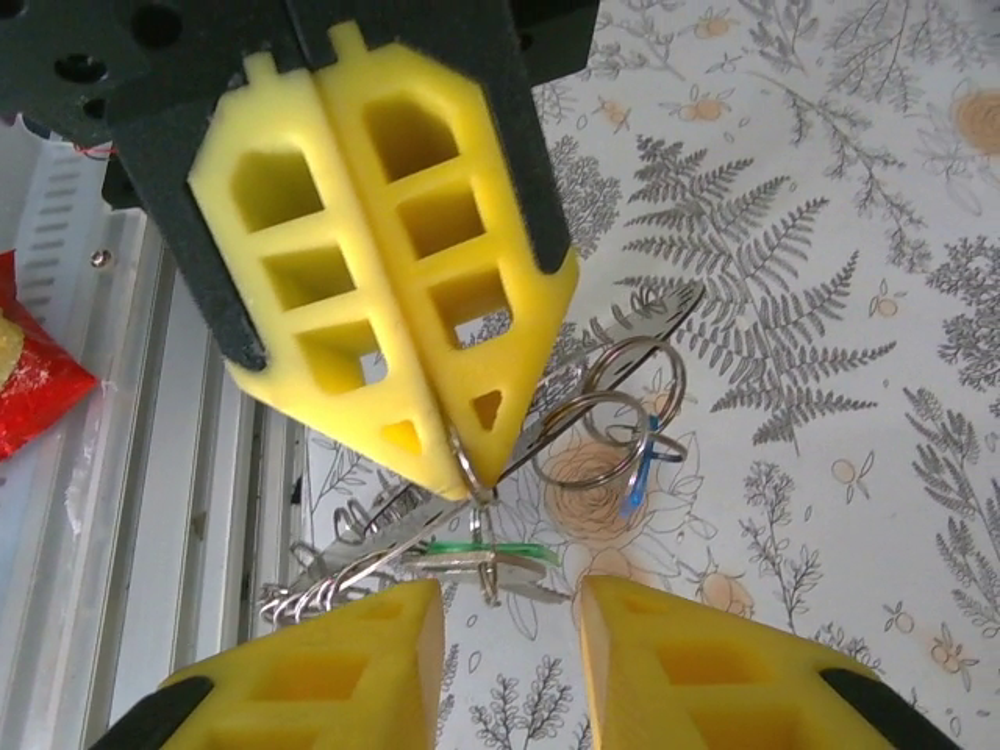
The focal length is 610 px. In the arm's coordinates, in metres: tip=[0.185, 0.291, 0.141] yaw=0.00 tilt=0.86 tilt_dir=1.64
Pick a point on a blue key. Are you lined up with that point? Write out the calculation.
Blue key: pixel (636, 489)
Going straight down, the gripper lands at: (537, 629)
Error right in the picture ≈ 0.038 m
Error up in the picture ≈ 0.047 m
Picture right, in the arm's axes = (cos(yaw), sin(yaw)) = (cos(0.00), sin(0.00)) = (1.000, 0.000)
Picture up, in the arm's axes = (-sin(yaw), cos(yaw)) = (0.000, 1.000)
Move = error right · picture right + error up · picture up = 0.038 · (1.000, 0.000) + 0.047 · (0.000, 1.000) = (0.038, 0.047) m
Goal = tip + move = (0.185, 0.291) + (0.038, 0.047) = (0.223, 0.338) m
Distance to move = √(0.038² + 0.047²) = 0.060 m
Lined up (within 0.02 m)? 0.060 ≥ 0.02, so no
